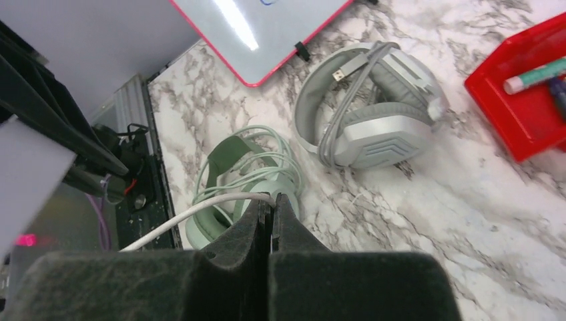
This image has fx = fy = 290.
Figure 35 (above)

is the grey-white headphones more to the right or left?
right
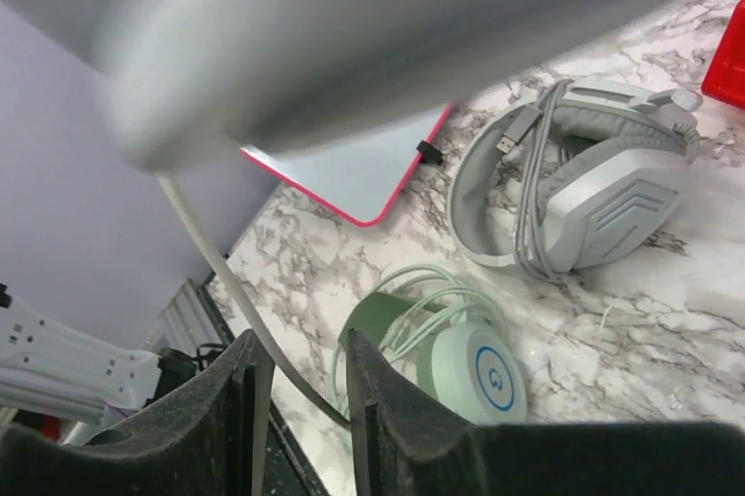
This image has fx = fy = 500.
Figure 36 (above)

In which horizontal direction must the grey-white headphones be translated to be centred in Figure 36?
left
